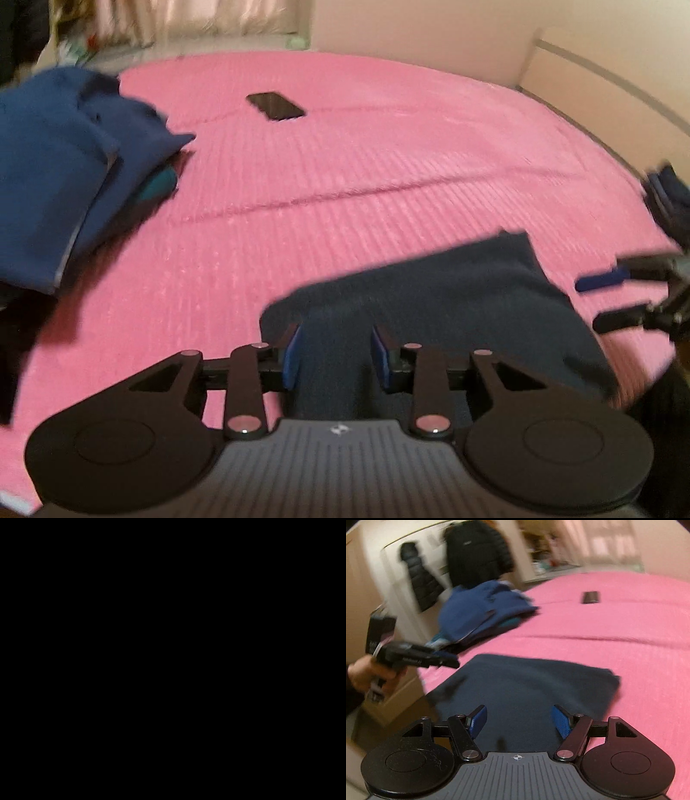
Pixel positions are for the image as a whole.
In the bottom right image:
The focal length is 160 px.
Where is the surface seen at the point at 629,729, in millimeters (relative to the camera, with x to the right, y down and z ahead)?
(62, 33, 69)

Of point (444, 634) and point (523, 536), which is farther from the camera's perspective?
point (523, 536)

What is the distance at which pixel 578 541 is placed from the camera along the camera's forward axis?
151.7cm

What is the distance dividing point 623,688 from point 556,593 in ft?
2.37

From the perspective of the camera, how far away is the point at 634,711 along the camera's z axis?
181 millimetres

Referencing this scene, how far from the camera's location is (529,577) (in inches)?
72.29

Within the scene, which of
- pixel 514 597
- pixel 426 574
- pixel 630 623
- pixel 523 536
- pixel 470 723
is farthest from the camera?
pixel 523 536

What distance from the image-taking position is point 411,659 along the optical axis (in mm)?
215

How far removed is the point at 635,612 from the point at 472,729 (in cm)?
54.0

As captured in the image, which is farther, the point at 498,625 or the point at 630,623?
the point at 498,625

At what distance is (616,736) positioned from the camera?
0.209 ft

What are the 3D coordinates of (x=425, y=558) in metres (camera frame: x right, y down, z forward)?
(-0.915, -1.097, 1.105)

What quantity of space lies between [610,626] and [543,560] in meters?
2.17

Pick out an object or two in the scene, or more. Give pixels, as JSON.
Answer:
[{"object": "dark navy garment", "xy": [528, 688]}]

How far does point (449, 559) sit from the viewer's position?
1.10m

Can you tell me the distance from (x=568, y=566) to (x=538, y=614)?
179.4 centimetres

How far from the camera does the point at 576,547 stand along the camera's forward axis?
1603mm

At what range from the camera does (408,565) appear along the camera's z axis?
728 millimetres
